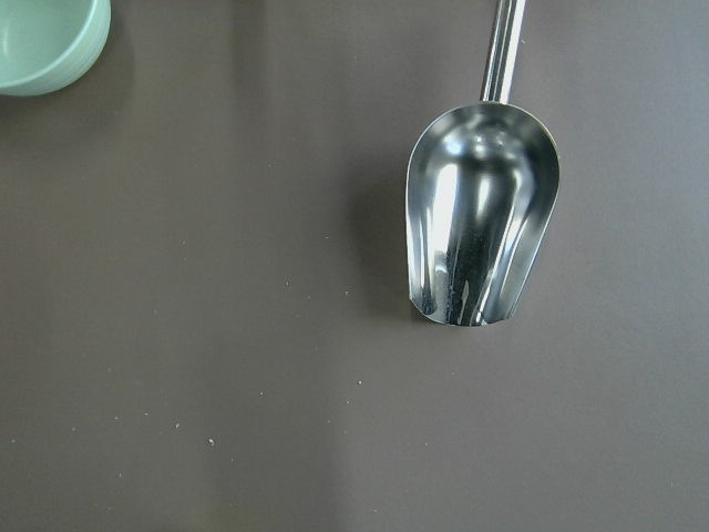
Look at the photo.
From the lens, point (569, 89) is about 366mm away.
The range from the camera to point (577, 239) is 355mm.
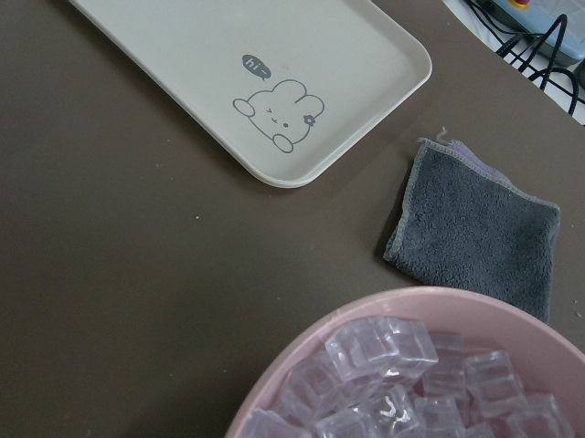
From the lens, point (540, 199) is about 360mm away.
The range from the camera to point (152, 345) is 238mm.
